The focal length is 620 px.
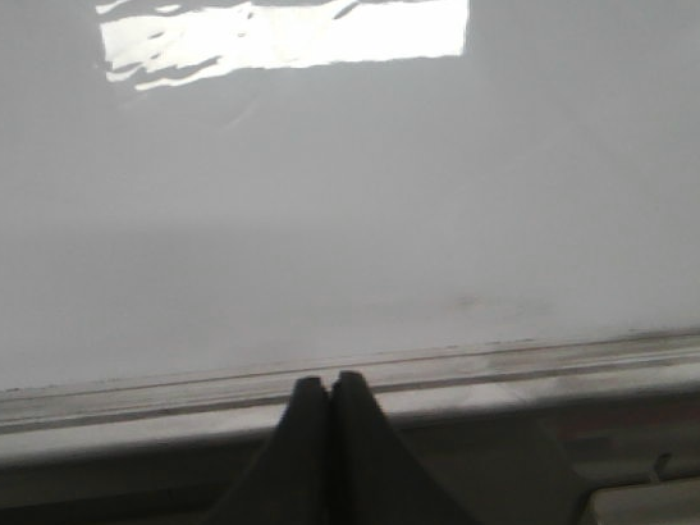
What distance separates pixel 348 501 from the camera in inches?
3.16

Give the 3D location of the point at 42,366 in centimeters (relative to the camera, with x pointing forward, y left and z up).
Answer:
(18.4, 9.0, -3.1)

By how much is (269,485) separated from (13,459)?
4.27 inches

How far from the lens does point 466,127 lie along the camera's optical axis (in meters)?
0.198

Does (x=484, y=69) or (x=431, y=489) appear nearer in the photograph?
(x=431, y=489)

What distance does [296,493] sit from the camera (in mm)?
76

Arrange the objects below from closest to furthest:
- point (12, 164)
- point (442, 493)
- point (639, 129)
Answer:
point (442, 493) < point (12, 164) < point (639, 129)

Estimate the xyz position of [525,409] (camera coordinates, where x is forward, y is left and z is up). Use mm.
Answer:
(171, -47, -39)

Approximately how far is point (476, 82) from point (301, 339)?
0.320 feet

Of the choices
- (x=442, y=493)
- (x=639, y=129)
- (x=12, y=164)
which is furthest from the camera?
(x=639, y=129)

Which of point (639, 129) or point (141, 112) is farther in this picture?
point (639, 129)

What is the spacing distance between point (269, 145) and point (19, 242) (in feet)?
0.253

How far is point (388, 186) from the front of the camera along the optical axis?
7.68 inches

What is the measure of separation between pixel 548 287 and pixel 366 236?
0.203ft

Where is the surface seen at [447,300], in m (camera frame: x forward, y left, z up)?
(0.201, -0.031, -0.012)

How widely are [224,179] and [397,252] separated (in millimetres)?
58

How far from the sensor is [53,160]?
18.0 cm

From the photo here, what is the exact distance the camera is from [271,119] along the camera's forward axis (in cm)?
18.9

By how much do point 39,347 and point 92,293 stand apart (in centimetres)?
2.2

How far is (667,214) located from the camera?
0.209 metres

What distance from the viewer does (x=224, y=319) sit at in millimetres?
191

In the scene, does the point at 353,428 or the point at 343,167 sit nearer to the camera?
the point at 353,428

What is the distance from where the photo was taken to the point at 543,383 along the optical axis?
0.168 m
